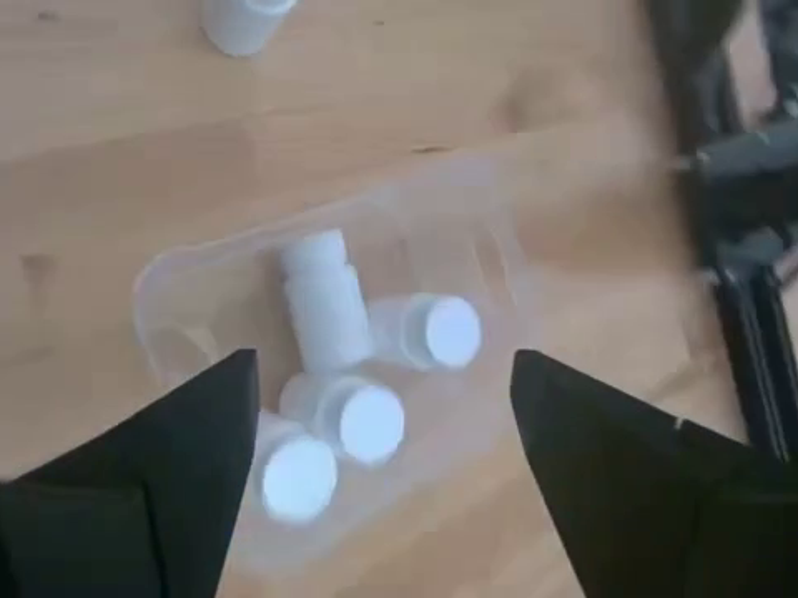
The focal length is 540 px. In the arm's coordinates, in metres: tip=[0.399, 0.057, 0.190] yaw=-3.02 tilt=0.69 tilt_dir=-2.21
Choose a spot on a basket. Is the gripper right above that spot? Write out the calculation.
Basket: at (157, 284)
Where the gripper would land: (161, 367)
Error right in the image ~ -0.005 m
Error up in the image ~ 0.044 m
Image right, in the arm's axes = (cos(yaw), sin(yaw)) = (cos(-3.02), sin(-3.02)) = (-0.993, -0.121)
Image up, in the arm's axes = (-sin(yaw), cos(yaw)) = (0.121, -0.993)
Move = error right * image right + error up * image up = -0.005 * (-0.993, -0.121) + 0.044 * (0.121, -0.993) = (0.010, -0.043) m
New position = tip + move = (0.399, 0.057) + (0.010, -0.043) = (0.409, 0.014) m
Length of the move = sqrt(0.010**2 + (-0.043)**2) = 0.044 m
Lined up (within 0.02 m)? 0.044 >= 0.02, so no
